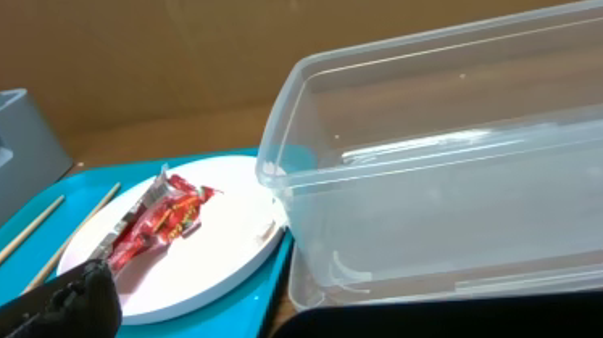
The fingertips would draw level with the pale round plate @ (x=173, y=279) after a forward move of 22.1 cm.
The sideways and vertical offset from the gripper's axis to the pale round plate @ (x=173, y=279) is 14.2 cm left and 21.0 cm down.
